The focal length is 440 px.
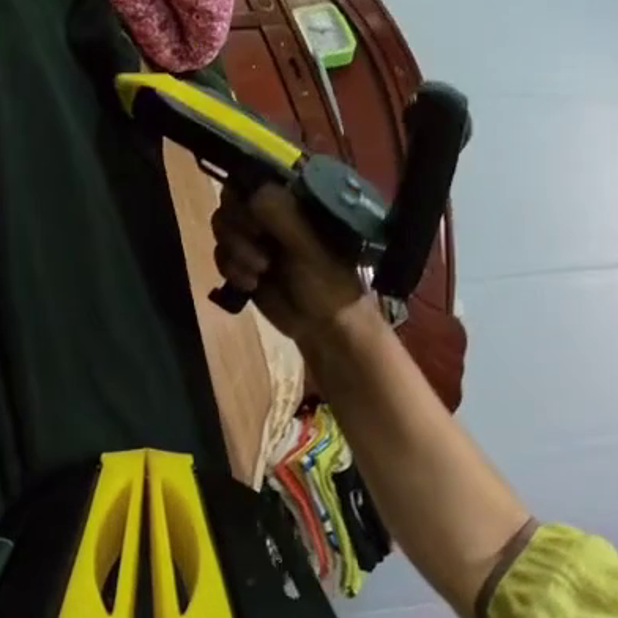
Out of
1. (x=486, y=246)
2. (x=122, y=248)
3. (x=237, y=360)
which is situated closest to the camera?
(x=122, y=248)

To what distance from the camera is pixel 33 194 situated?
0.595 feet

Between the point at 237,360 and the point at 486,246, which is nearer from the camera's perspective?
the point at 237,360

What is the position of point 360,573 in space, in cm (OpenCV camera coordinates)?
(20.2, 75.3, 120.7)

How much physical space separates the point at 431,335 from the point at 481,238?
0.467 m

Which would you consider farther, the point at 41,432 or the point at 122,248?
the point at 122,248

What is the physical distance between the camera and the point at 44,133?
0.205 meters

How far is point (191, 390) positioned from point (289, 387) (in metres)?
0.918

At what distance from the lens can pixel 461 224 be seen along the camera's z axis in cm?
183.5

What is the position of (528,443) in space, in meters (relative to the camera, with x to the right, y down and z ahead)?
(1.034, 0.511, 1.946)

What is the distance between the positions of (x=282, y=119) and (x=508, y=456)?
1.613 meters

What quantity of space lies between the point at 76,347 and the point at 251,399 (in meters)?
0.633

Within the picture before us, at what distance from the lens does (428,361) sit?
67.75 inches

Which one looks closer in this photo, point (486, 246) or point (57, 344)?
point (57, 344)

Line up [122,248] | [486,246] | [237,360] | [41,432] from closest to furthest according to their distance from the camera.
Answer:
[41,432]
[122,248]
[237,360]
[486,246]

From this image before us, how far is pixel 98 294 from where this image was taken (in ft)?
0.752

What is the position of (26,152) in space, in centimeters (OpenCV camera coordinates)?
(-12.1, -8.3, 18.2)

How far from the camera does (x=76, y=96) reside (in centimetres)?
26.6

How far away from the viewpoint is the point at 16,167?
164 millimetres

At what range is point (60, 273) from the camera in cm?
19.2

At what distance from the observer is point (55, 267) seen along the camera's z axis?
0.188 m

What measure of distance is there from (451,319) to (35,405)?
1740 millimetres

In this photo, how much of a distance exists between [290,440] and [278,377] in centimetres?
22.1
